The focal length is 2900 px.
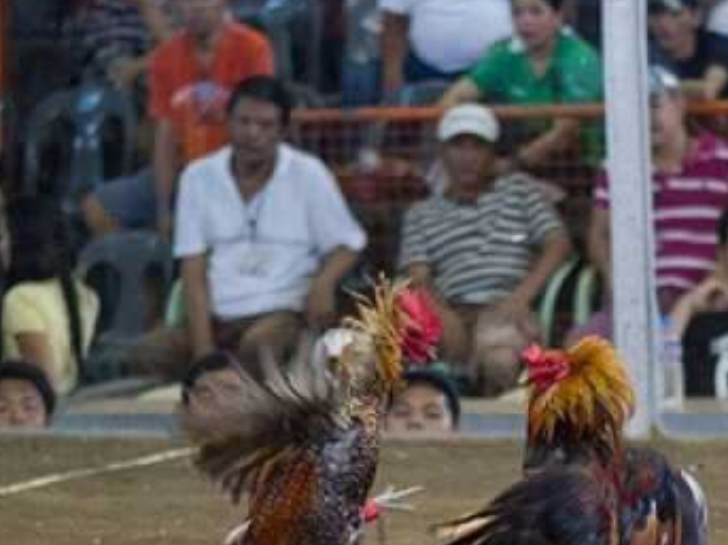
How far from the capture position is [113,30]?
11.2 metres

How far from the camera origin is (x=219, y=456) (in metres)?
6.28

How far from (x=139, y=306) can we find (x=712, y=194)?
2256 millimetres

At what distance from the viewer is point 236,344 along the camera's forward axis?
1113cm

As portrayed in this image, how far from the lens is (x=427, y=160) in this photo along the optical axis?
10955mm

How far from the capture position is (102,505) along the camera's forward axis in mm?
9771

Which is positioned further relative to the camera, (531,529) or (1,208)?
(1,208)

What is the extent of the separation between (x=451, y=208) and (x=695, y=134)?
0.96 metres

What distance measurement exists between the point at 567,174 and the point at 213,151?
54.3 inches

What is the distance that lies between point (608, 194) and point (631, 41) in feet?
1.87

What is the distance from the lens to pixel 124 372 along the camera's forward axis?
37.0ft

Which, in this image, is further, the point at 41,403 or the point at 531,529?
the point at 41,403

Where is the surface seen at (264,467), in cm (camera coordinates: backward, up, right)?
(-633, -43, -22)

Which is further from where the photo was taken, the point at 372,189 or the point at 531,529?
the point at 372,189

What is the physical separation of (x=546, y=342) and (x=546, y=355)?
4689mm

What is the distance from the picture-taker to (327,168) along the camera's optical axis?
11.0 m

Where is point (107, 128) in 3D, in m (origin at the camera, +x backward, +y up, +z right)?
(-11.26, 0.56, -0.99)

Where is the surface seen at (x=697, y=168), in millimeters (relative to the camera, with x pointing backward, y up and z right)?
(-10719, 386, 1233)

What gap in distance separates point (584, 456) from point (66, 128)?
19.1 ft

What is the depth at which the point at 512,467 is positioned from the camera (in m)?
10.1

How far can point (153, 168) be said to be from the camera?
1121cm
